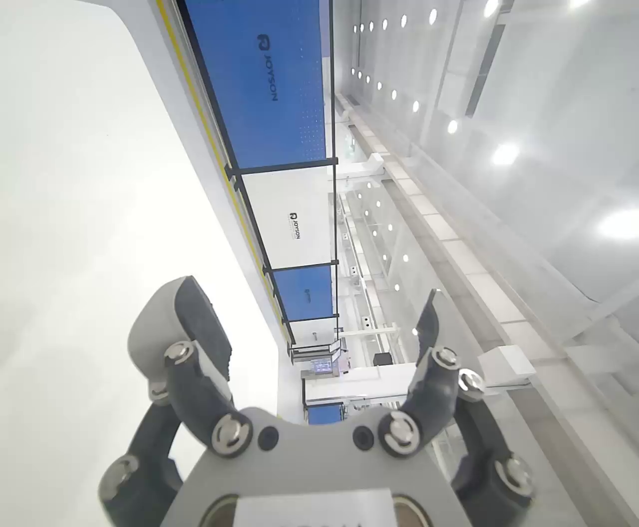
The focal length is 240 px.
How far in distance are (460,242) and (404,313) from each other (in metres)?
2.43

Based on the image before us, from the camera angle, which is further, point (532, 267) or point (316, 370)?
point (316, 370)

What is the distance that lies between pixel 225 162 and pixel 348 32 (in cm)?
850.4

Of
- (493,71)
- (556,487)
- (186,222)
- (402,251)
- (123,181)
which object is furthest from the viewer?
(402,251)

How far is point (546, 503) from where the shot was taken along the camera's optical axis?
9.171 ft

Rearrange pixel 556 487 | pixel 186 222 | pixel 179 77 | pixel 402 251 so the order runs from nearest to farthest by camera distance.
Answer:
pixel 186 222, pixel 179 77, pixel 556 487, pixel 402 251

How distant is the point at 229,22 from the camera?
1430 mm

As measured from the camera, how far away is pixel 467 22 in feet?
11.80

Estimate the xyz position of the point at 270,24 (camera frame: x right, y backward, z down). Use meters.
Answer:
(-0.308, -1.455, -1.676)

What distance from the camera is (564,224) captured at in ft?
9.17

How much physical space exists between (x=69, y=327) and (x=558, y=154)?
14.290 ft

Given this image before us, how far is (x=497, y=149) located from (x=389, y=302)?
165.56 inches

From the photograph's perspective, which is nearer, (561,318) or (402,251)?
(561,318)

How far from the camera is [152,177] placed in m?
0.30

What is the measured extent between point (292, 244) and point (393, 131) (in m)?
5.50

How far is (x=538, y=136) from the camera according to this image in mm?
2867

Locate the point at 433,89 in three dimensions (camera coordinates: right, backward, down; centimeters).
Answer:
(238.6, -455.8, -388.8)

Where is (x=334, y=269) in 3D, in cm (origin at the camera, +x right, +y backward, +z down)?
(24.0, -302.4, -11.7)

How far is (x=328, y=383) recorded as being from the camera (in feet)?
14.47

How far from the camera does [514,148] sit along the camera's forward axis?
320.6 cm

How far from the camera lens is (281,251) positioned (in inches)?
108.32

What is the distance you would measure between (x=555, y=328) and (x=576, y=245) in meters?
1.22

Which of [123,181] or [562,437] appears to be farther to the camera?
[562,437]
